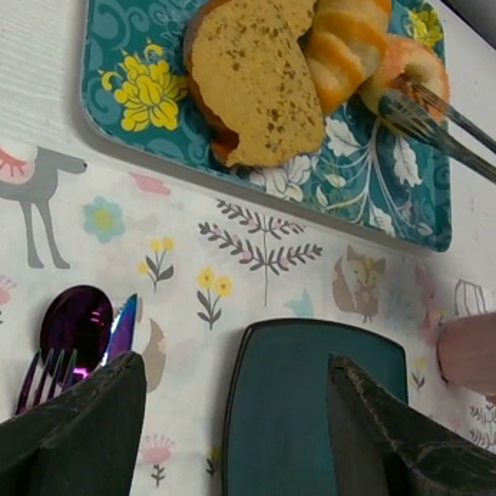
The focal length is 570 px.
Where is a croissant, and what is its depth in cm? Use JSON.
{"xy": [346, 43], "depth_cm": 42.3}
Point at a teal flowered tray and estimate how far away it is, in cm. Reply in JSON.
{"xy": [374, 179], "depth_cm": 49.8}
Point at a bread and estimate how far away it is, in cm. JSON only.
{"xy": [251, 83], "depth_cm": 36.9}
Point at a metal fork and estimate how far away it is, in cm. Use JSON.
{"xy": [56, 376], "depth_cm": 28.5}
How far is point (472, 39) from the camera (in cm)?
66.5
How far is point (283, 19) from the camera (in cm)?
37.7
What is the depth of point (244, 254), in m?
0.393
